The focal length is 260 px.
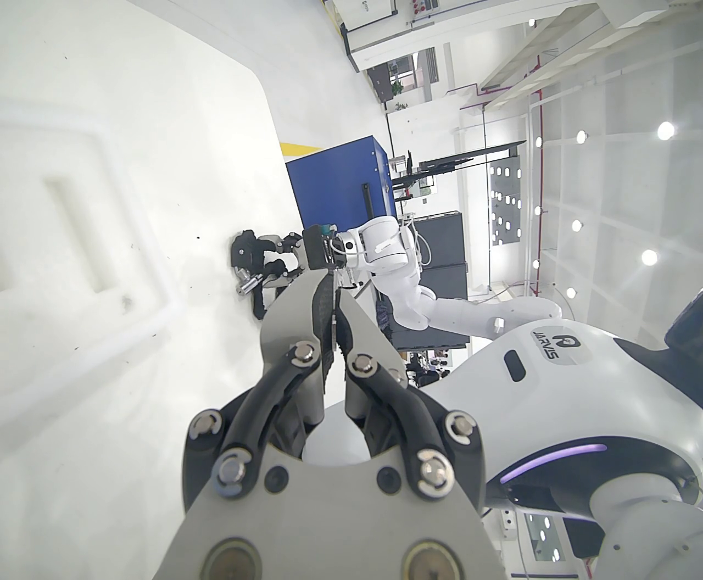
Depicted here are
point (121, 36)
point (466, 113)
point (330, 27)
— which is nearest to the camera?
point (121, 36)

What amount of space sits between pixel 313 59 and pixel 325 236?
12.107 ft

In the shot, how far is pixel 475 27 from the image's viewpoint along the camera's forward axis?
12.600 ft

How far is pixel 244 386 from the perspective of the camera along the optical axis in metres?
0.420

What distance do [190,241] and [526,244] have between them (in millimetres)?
7570

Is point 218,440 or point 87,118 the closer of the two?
point 218,440

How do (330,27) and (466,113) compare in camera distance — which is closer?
(330,27)

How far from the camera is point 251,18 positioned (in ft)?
6.065

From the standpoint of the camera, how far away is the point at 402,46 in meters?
4.259

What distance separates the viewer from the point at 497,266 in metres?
6.427

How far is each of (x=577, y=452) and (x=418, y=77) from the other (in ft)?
25.274

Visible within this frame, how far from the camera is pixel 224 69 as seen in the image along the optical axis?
47.5cm

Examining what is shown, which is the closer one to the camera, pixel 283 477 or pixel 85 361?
pixel 283 477

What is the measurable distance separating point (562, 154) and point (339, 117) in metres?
4.892

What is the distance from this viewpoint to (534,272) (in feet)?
20.451

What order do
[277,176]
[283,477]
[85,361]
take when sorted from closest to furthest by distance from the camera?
1. [283,477]
2. [85,361]
3. [277,176]

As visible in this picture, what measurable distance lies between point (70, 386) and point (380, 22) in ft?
19.894

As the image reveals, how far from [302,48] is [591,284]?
20.299 ft

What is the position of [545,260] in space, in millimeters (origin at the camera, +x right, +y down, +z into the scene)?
(4935, -799, 5999)

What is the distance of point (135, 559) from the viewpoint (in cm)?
22.3

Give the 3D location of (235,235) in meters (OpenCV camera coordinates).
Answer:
(-0.174, -0.103, 0.454)

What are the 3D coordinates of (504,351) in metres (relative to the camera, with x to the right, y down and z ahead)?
(0.290, 0.098, 0.442)

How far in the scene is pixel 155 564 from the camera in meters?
0.240
